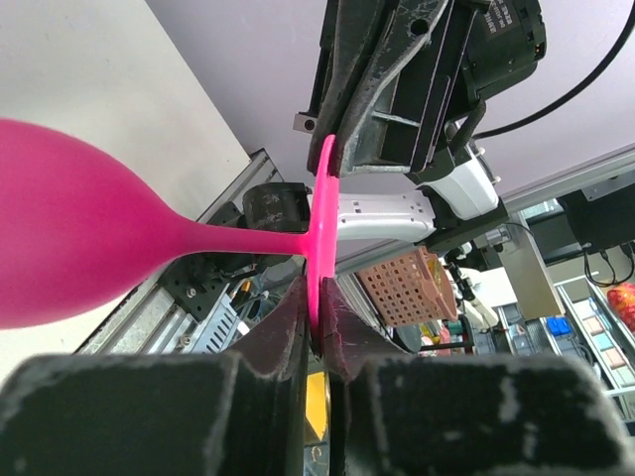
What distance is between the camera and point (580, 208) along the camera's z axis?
79.2 cm

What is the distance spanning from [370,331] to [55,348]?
31.1 cm

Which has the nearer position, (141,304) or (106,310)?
(106,310)

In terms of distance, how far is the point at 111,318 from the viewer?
354mm

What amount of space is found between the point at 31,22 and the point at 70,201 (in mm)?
422

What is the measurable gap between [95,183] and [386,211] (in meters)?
0.41

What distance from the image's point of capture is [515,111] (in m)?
0.65

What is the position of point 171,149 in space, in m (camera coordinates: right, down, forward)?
(-0.203, -0.121, 0.521)

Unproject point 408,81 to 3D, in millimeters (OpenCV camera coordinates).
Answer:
(43, -77, 190)

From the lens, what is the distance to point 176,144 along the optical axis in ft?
1.75

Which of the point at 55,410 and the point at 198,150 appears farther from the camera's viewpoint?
the point at 198,150

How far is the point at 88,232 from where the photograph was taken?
0.382ft

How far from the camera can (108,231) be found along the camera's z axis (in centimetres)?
11.9

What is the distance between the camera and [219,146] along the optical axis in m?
0.63

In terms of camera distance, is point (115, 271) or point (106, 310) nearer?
point (115, 271)

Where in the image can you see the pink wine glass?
[79,248]

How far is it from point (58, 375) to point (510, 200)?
0.77m

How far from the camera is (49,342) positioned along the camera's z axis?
11.82 inches
